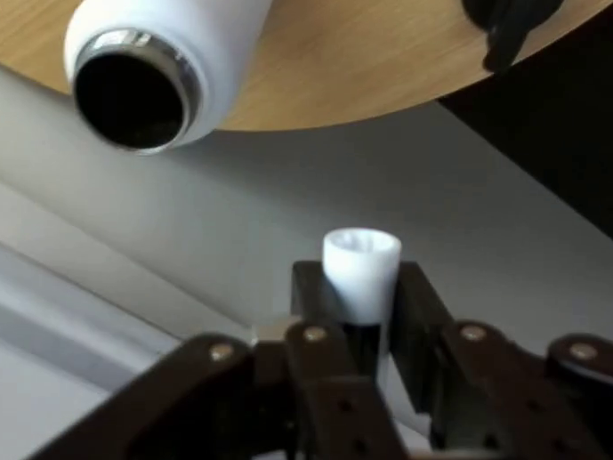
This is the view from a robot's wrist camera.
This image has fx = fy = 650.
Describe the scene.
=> A black gripper holds a small white cylindrical object at the bottom of the view. Above it, a white container with a metallic rim and a black object sit on a curved wooden surface. The background is mostly grey and white, with a black area on the right.
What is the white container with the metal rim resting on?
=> It is resting on a wooden surface with a curved edge.
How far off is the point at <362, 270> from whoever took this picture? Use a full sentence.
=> The distance from the camera to the point at <362, 270> comes out to 155 millimetres.
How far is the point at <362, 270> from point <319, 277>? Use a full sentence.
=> Going straight from the point at <362, 270> to point <319, 277> covers 10 millimetres.
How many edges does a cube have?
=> A cube has twelve edges.
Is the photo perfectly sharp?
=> No, the photo looks somewhat soft and blurry.
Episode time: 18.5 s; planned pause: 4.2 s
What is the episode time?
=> 18.5 s
